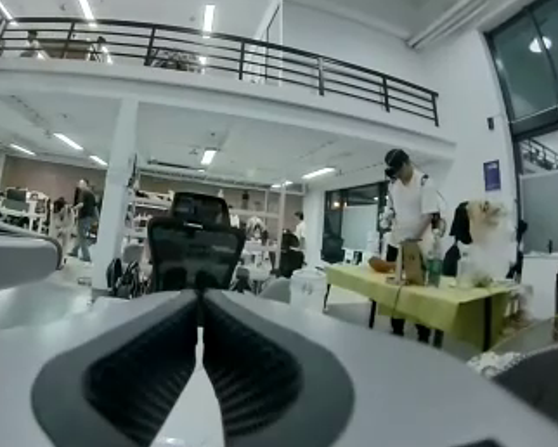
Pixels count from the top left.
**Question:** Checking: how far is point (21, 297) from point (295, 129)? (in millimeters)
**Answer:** Approx. 3841 millimeters

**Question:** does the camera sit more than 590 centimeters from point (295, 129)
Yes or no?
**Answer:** No

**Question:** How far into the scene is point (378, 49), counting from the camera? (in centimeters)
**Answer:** Approx. 444.1 centimeters

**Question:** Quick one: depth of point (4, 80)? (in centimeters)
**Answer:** Approx. 189.3 centimeters

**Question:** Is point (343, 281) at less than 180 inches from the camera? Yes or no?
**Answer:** Yes

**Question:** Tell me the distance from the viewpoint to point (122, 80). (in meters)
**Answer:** Approx. 2.544 meters

